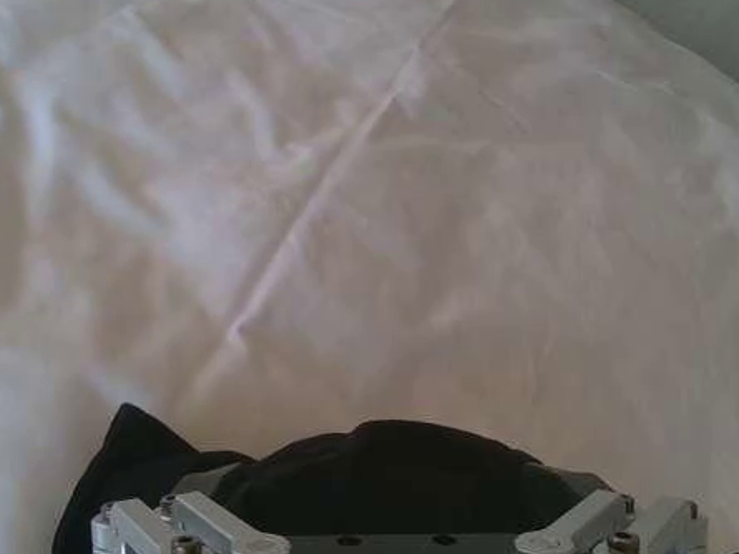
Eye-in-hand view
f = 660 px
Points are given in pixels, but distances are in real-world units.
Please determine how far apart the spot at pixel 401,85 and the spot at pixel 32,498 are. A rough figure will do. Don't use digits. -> Forty-eight centimetres.
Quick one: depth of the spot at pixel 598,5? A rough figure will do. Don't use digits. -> One hundred fourteen centimetres.
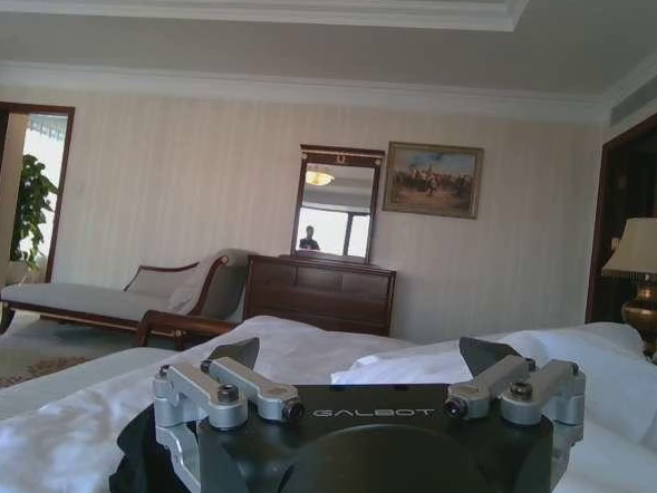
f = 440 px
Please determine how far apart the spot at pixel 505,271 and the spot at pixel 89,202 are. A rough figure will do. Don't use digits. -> Three hundred seventy-two centimetres.
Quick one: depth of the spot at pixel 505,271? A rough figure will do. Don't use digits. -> Three hundred fifty-one centimetres.
